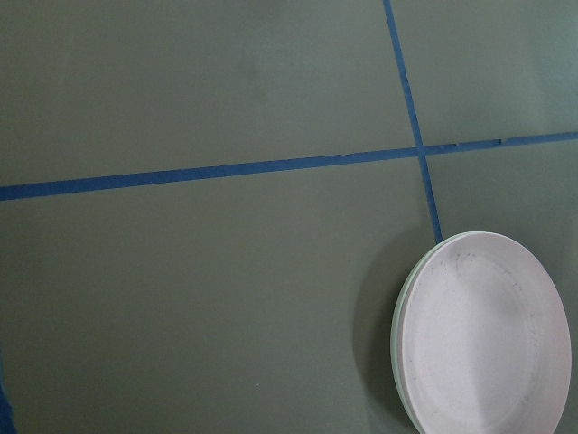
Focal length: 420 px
Operator: Is the surface at (171, 156) less than 17 centimetres away from where the picture was taken? True or false?
Robot: False
Operator: Is the surface at (525, 183) less than 30 centimetres away from where the picture was taken? True or false?
Robot: False
Operator: Is the surface at (499, 36) less than 100 centimetres away from where the picture was taken? True or false?
Robot: True
Operator: Is the surface at (99, 317) less than 50 centimetres away from where the picture was taken? True or false?
Robot: True
Operator: Is the surface at (359, 184) less than 80 centimetres away from where the picture was taken? True or false?
Robot: True
Operator: Is the surface at (270, 288) less than 20 centimetres away from where the picture was taken? True or false?
Robot: False
Operator: The surface at (302, 231) — depth? Answer in centimetres.
Robot: 38.5
